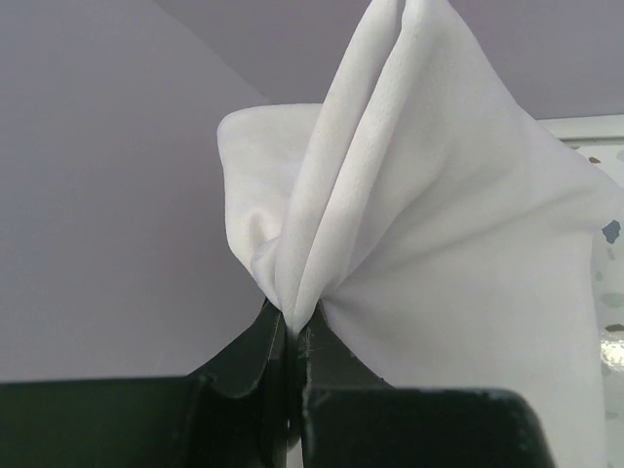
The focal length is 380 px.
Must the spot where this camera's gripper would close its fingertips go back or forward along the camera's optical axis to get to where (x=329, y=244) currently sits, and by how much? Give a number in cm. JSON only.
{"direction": "back", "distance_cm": 4.0}

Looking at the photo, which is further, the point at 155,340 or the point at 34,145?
the point at 155,340

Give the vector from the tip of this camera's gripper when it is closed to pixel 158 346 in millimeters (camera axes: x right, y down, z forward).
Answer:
(-148, 83, 221)

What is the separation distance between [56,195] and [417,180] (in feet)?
0.898

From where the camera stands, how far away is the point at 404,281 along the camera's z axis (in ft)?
0.555

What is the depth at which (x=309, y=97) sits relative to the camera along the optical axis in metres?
0.429

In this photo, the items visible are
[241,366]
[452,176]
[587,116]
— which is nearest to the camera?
[241,366]

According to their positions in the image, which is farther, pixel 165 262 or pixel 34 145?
pixel 165 262

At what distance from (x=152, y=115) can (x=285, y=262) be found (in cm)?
29.4

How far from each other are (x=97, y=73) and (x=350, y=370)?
327 millimetres

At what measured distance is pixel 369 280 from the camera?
0.522ft

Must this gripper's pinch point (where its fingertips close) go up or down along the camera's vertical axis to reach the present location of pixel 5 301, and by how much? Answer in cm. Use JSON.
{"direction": "down", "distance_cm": 2.1}

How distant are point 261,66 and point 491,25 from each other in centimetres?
22.1

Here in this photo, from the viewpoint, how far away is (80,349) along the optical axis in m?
0.311

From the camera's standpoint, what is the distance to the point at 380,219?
146 millimetres

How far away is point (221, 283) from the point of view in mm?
426

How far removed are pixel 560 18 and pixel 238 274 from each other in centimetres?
37.0

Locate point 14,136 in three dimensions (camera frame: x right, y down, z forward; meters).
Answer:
(-0.210, -0.070, 0.260)

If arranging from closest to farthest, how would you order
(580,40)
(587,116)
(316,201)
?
(316,201)
(580,40)
(587,116)

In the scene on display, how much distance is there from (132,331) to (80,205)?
0.123 m

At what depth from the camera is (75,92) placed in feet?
0.943

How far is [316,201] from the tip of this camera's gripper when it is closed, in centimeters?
5.3

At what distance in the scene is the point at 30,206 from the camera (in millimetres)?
272

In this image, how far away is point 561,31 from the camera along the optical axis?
9.87 inches

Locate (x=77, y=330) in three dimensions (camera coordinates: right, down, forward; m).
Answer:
(-0.197, 0.076, 0.308)

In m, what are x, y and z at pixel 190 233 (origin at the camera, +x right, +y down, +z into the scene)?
(-0.130, -0.004, 0.387)
